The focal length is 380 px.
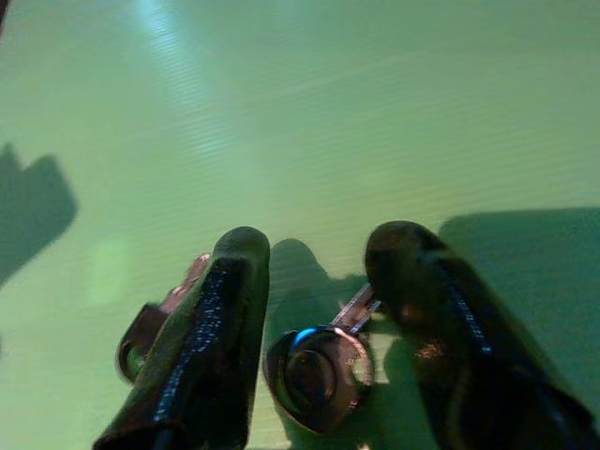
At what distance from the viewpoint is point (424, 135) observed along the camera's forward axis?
113 mm

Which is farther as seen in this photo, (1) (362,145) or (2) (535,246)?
(1) (362,145)

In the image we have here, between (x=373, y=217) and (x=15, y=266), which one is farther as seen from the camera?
(x=15, y=266)

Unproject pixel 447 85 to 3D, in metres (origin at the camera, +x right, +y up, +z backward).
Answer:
(0.046, 0.044, -0.117)

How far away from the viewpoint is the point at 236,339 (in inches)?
2.74

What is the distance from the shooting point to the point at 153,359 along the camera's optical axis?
0.201ft

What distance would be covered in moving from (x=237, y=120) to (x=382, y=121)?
0.05 m

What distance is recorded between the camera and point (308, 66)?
137 millimetres

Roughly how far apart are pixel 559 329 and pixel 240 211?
8.9 cm

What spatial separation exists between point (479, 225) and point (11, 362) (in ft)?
0.47

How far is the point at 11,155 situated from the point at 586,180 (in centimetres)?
21.3

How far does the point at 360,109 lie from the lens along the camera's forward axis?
12.3 cm

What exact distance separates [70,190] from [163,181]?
4.2 centimetres

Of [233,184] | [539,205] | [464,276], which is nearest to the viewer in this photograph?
[464,276]

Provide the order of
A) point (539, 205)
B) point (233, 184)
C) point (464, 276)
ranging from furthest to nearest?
point (233, 184), point (539, 205), point (464, 276)

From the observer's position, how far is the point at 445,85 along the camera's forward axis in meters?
0.12

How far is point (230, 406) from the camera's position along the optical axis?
2.79 inches

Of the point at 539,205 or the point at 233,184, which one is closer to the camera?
the point at 539,205

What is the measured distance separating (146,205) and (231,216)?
33 mm

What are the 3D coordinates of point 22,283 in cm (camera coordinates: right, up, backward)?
(-9.7, -2.0, -13.0)

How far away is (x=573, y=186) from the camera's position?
97mm

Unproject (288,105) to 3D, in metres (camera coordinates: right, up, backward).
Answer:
(-0.004, 0.042, -0.132)

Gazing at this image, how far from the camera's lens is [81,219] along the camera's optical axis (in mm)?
137
